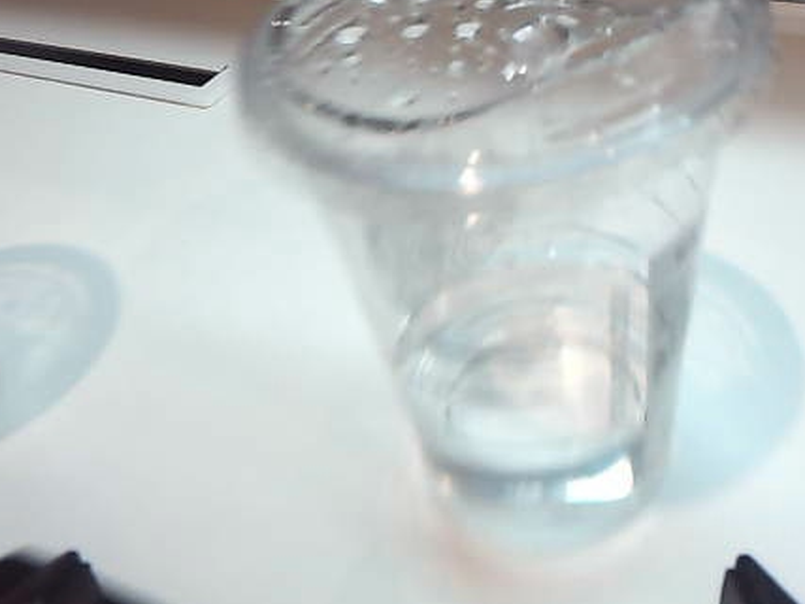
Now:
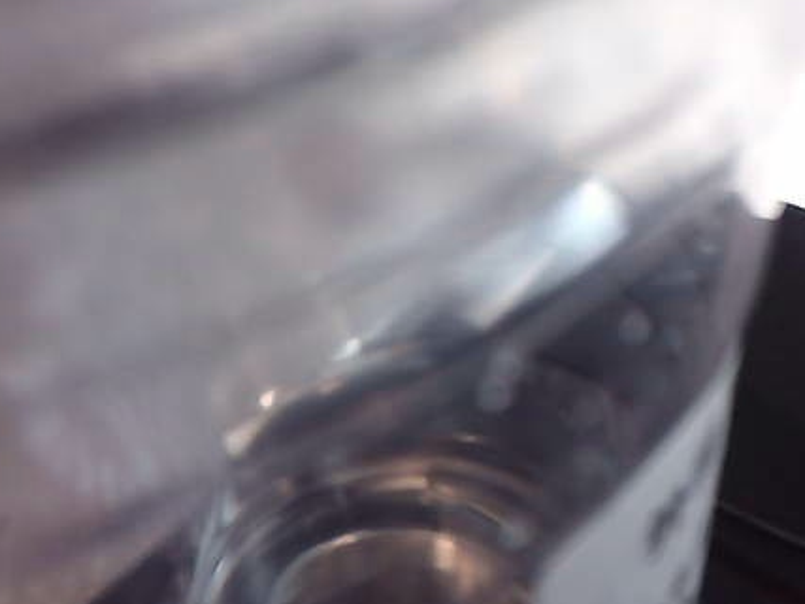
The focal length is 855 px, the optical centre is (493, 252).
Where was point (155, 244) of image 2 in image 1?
out of view
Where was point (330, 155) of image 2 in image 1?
out of view
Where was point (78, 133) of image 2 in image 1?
out of view
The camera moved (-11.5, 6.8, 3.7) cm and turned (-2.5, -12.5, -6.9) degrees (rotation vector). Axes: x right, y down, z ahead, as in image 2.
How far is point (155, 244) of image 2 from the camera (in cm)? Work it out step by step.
In image 1: out of view, so can't triangulate
Depth: about 19.8 cm
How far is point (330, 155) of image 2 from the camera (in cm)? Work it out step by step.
In image 1: out of view, so can't triangulate
Depth: about 21.6 cm
